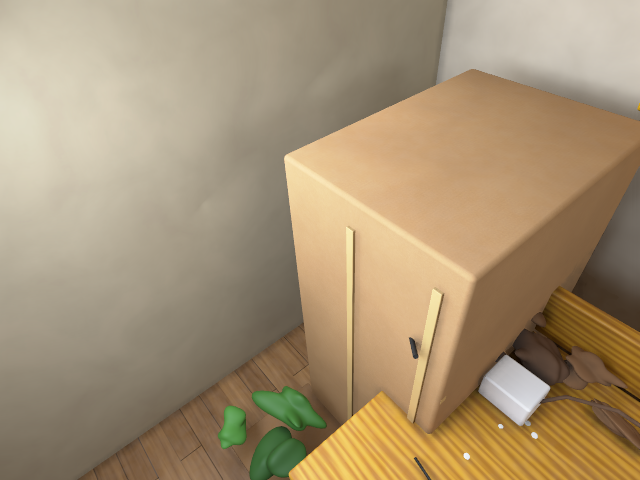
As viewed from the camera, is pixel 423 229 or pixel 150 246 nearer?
pixel 423 229

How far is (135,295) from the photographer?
180.4cm

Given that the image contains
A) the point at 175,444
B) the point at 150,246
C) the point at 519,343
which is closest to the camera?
the point at 519,343

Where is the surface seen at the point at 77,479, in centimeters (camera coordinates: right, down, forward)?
(-121.2, 119.7, 215.0)

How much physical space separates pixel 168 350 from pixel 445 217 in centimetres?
157.2

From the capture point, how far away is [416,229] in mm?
1088

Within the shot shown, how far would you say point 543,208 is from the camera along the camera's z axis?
112.5 centimetres

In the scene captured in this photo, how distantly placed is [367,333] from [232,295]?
0.932 metres

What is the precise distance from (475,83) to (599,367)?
45.21 inches

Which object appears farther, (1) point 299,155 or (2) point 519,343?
(2) point 519,343

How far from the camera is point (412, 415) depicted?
4.948 ft

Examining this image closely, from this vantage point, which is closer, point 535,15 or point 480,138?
point 480,138

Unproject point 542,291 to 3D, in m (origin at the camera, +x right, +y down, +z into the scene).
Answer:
(0.780, 0.181, 1.508)

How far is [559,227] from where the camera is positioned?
1203 mm

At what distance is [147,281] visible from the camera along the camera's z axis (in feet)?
5.931

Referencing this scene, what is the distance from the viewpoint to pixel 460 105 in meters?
1.573

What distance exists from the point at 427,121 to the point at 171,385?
1.810m

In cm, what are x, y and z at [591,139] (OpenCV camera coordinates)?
(85.9, -31.8, 136.1)

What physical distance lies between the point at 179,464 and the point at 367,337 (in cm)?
135.6

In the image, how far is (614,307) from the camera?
2200 mm

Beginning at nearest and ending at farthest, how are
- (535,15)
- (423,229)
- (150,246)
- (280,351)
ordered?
(423,229) → (150,246) → (535,15) → (280,351)

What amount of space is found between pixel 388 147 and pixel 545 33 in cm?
106.3

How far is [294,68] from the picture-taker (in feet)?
5.720
